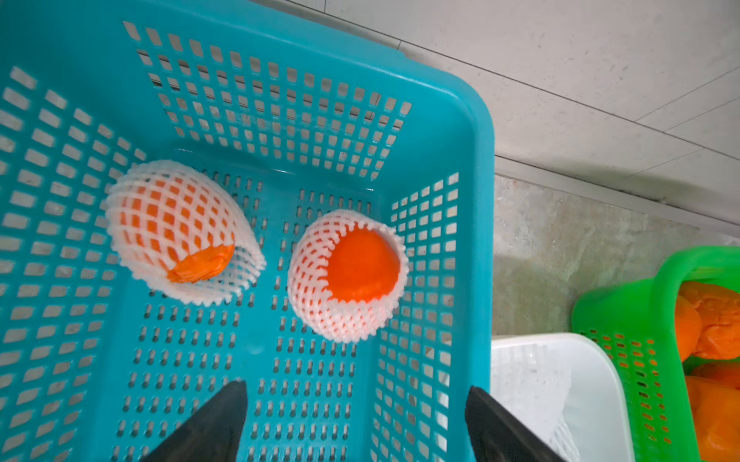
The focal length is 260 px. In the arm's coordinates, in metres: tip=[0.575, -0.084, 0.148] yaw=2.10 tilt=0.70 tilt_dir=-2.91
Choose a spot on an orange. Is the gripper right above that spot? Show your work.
Orange: at (363, 266)
Spot straight below the gripper: (323, 337)
Offset right in the image ≈ 0.013 m
Offset up in the image ≈ 0.047 m
Image right, in the arm's axes = (cos(yaw), sin(yaw)) = (cos(2.10), sin(2.10)) = (-0.505, 0.863)
Image up, in the arm's axes = (-sin(yaw), cos(yaw)) = (-0.863, -0.505)
Move = offset right · image right + offset up · image up = 0.013 · (-0.505, 0.863) + 0.047 · (-0.863, -0.505) = (-0.047, -0.013) m
New position = tip + move = (0.575, -0.084) + (-0.047, -0.013) = (0.528, -0.097) m
Distance to move = √((-0.047)² + (-0.013)²) = 0.049 m
Lined up (within 0.02 m)? 0.049 ≥ 0.02, so no
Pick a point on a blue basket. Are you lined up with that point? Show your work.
Blue basket: at (320, 124)
Spot straight below the gripper: (323, 337)
Offset right in the image ≈ -0.012 m
Offset up in the image ≈ 0.144 m
Image right, in the arm's axes = (cos(yaw), sin(yaw)) = (cos(2.10), sin(2.10)) = (-0.505, 0.863)
Image up, in the arm's axes = (-sin(yaw), cos(yaw)) = (-0.863, -0.505)
Move = offset right · image right + offset up · image up = -0.012 · (-0.505, 0.863) + 0.144 · (-0.863, -0.505) = (-0.118, -0.083) m
New position = tip + move = (0.575, -0.084) + (-0.118, -0.083) = (0.457, -0.167) m
Distance to move = √((-0.118)² + (-0.083)²) = 0.144 m
Lined up (within 0.02 m)? 0.144 ≥ 0.02, so no
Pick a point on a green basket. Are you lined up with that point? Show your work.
Green basket: at (623, 316)
Spot straight below the gripper: (323, 337)
Offset right in the image ≈ 0.251 m
Offset up in the image ≈ 0.014 m
Image right, in the arm's axes = (cos(yaw), sin(yaw)) = (cos(2.10), sin(2.10)) = (-0.505, 0.863)
Image up, in the arm's axes = (-sin(yaw), cos(yaw)) = (-0.863, -0.505)
Move = offset right · image right + offset up · image up = 0.251 · (-0.505, 0.863) + 0.014 · (-0.863, -0.505) = (-0.139, 0.210) m
New position = tip + move = (0.575, -0.084) + (-0.139, 0.210) = (0.436, 0.126) m
Distance to move = √((-0.139)² + 0.210²) = 0.252 m
Lined up (within 0.02 m)? 0.252 ≥ 0.02, so no
